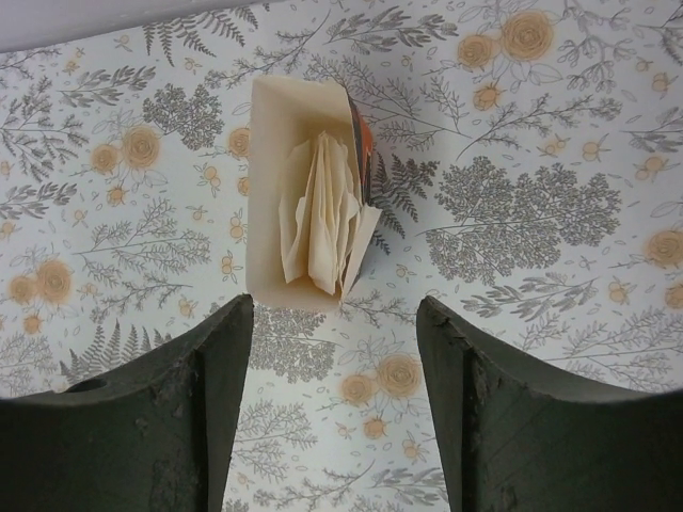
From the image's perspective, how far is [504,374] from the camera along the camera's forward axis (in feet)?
0.262

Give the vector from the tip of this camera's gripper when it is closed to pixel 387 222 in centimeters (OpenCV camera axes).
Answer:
(4.4, -4.8, 21.7)

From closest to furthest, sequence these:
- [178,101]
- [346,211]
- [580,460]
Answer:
[580,460] → [346,211] → [178,101]

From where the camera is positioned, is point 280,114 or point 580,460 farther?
point 280,114

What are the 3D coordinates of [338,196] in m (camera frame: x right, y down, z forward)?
(-0.001, -0.037, 0.254)

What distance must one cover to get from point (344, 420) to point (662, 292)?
0.288 meters

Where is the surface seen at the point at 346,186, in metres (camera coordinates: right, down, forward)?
(0.004, -0.041, 0.241)

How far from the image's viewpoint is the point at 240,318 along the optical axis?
130 mm

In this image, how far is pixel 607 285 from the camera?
1.108 feet

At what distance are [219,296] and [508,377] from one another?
35.5 centimetres

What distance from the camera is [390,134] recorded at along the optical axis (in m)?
0.360

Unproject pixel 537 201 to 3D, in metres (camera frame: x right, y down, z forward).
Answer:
(0.163, -0.046, 0.343)

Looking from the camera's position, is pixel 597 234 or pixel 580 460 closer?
pixel 580 460

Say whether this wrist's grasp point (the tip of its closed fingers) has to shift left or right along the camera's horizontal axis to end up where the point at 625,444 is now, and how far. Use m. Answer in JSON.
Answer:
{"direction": "right", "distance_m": 0.035}

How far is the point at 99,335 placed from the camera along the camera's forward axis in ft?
1.405

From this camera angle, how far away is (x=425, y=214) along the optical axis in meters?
0.360

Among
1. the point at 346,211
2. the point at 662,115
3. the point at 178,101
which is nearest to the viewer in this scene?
the point at 346,211

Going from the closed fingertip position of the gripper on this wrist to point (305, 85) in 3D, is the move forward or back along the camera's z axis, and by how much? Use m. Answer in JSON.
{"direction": "forward", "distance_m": 0.098}

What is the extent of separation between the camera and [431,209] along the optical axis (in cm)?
35.9

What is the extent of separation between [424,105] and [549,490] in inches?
13.24

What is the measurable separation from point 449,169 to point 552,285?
0.129 metres

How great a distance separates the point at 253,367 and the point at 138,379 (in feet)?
1.094

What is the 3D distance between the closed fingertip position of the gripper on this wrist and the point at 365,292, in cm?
22.7

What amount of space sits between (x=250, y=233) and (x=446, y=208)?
181 mm

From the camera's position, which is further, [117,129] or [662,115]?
[117,129]

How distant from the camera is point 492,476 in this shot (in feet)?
0.260

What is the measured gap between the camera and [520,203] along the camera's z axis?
34.5 centimetres
